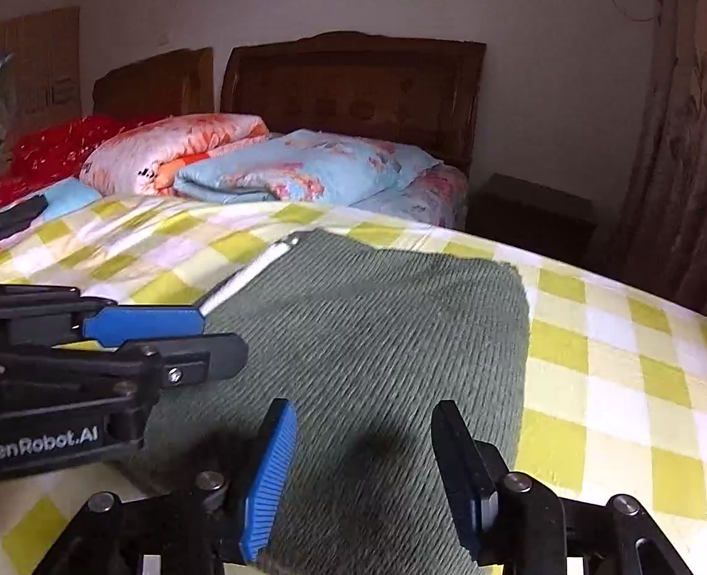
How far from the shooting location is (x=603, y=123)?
4.003 feet

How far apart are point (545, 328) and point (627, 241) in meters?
1.197

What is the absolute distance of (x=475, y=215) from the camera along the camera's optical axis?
4.679 ft

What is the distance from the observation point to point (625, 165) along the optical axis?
123.6 cm

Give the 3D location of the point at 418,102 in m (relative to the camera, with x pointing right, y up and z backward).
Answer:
(0.284, 0.833, -1.542)

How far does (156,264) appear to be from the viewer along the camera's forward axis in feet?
1.223

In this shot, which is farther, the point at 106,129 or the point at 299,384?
the point at 106,129

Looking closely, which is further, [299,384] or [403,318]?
[403,318]

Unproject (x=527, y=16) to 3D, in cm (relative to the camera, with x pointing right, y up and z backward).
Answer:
(72.0, 116.3, -117.2)

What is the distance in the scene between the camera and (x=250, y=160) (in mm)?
1061

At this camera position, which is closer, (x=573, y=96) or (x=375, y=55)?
(x=573, y=96)

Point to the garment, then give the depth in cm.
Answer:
(391, 348), 18.5 cm

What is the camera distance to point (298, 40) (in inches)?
66.46

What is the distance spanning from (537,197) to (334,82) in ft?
3.627

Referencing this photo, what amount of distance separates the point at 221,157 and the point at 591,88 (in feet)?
4.792

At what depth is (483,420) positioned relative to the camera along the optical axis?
0.146 m

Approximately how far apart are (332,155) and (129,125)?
1682 millimetres

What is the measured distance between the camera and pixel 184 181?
101.5cm
